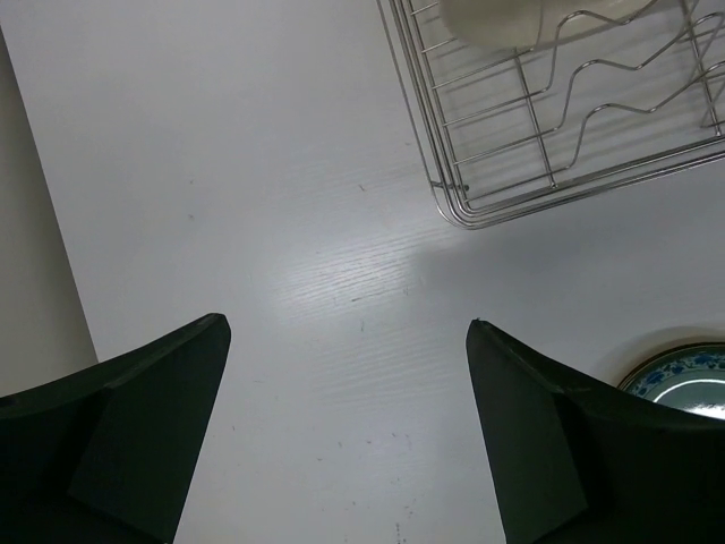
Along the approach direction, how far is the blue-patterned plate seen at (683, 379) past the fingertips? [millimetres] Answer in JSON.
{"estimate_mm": 68}
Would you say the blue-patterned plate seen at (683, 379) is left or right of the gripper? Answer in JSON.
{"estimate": "right"}
